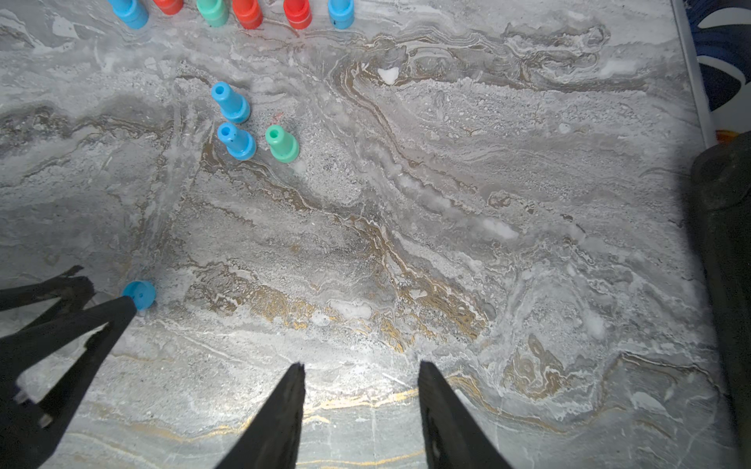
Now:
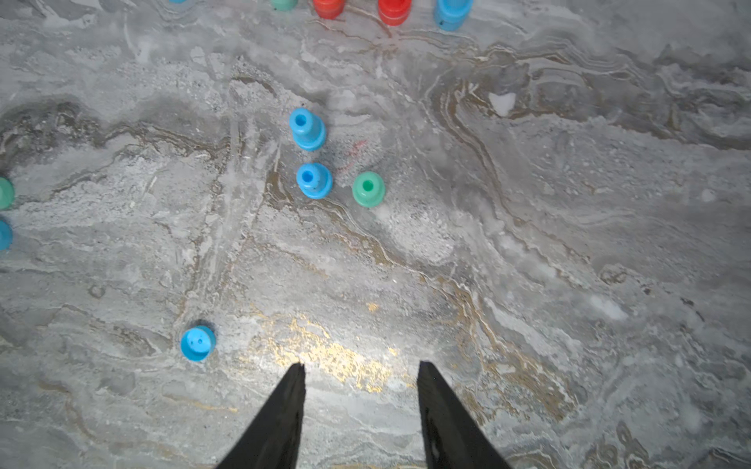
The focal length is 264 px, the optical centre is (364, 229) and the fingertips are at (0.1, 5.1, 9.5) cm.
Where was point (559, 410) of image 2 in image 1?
[472, 329]
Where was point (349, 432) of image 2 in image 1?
[278, 372]
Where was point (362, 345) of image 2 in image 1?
[287, 284]
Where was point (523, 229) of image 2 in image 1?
[417, 169]
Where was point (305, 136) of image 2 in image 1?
[225, 104]
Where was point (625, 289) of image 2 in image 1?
[511, 211]
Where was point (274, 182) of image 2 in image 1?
[209, 151]
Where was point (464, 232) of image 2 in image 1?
[368, 177]
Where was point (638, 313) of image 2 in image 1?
[527, 230]
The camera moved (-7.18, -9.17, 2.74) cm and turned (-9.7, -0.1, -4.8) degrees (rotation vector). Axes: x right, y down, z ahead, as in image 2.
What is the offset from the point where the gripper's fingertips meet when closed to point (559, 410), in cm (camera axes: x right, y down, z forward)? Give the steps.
Match in image 1: (472, 329)
Lens distortion: small
With the camera's turn undone = (472, 329) rotated by (9.7, 0.1, 4.8) degrees = (461, 289)
Parallax in y = 289 - 410 = -121 px
Pixels from centre = 289 - 229 = 60 px
Depth = (focal length * move down - pixels from centre * move ahead) / parallax = (264 * (-9.17) - 60 * 2.74) / (-121) = (-2420.88 - 164.4) / (-121) = -2585.28 / (-121) = 21.4 cm
Right of the camera ≈ 15.9 cm
Down from the camera ≈ 13.8 cm
From the fingertips = (right, down, depth) - fingertips = (15.9, 13.8, 21.4) - (0.1, 5.1, 9.5) = (15.8, 8.7, 11.9) cm
Between the fingers? no
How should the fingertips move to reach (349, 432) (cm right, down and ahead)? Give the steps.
Match in image 1: (278, 372)
Lens distortion: small
With the camera's turn undone = (278, 372) rotated by (9.7, 0.1, 4.8) degrees = (275, 312)
Parallax in y = 312 - 432 = -120 px
Pixels from centre = 312 - 229 = 83 px
Depth = (focal length * move down - pixels from centre * move ahead) / parallax = (264 * (-9.17) - 83 * 2.74) / (-120) = (-2420.88 - 227.42) / (-120) = -2648.3 / (-120) = 22.1 cm
Right of the camera ≈ -1.3 cm
Down from the camera ≈ 16.0 cm
From the fingertips = (right, down, depth) - fingertips = (-1.3, 16.0, 22.1) - (0.1, 5.1, 9.5) = (-1.4, 10.9, 12.6) cm
Between the fingers? no
